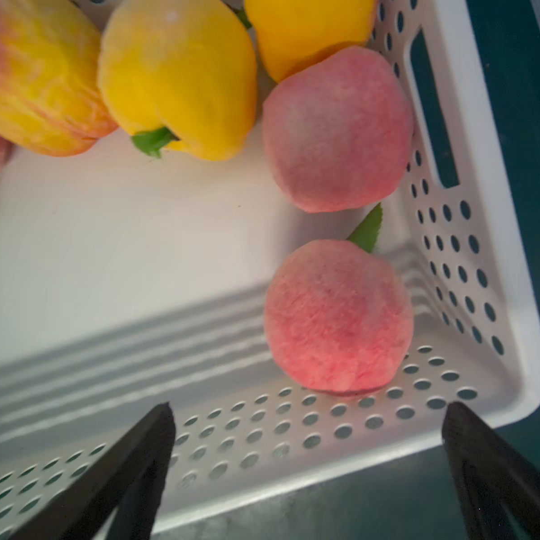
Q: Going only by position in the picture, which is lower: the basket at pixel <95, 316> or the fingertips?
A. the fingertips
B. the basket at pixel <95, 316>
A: A.
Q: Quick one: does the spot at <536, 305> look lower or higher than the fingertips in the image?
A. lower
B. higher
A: B.
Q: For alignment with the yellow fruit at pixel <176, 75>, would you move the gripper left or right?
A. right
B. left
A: B.
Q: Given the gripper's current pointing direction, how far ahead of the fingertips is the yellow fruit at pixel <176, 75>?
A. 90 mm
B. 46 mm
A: A.
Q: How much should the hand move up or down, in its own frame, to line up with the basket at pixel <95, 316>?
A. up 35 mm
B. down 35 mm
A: B.
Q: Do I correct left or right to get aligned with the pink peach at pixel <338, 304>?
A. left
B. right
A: B.
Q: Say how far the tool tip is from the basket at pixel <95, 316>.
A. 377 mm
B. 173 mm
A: B.
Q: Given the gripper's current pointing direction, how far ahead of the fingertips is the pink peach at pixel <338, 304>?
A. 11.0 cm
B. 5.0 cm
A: B.
